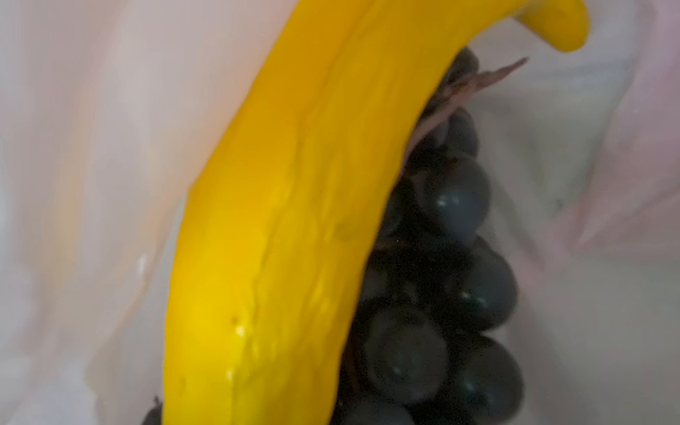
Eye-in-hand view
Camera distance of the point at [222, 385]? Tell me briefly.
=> The depth at the point at [222, 385] is 0.068 meters.
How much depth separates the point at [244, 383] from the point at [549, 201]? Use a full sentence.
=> The difference in camera distance, the point at [549, 201] minus the point at [244, 383], is 0.080 meters.
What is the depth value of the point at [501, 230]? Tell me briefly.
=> The depth at the point at [501, 230] is 0.151 meters.
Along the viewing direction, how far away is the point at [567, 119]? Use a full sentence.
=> The point at [567, 119] has a depth from the camera of 0.151 meters.
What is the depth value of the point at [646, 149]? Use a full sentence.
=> The distance from the camera to the point at [646, 149] is 0.144 meters.
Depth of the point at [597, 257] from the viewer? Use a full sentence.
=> Looking through the camera, the point at [597, 257] is about 0.143 meters away.
